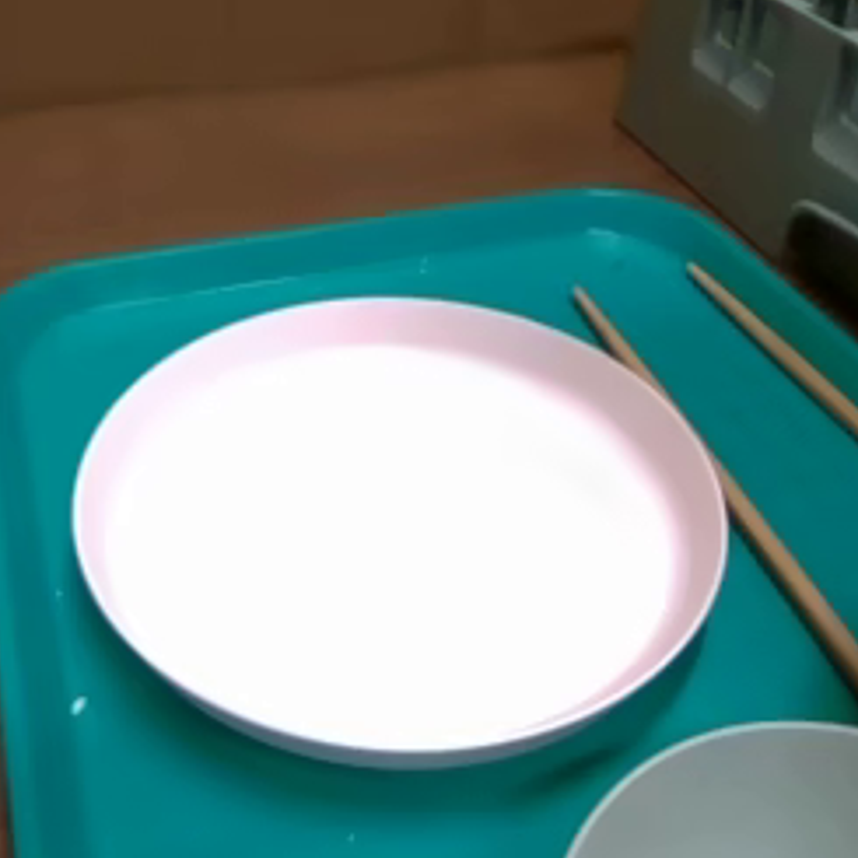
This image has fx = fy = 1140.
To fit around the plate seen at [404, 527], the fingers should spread 18.4 cm.
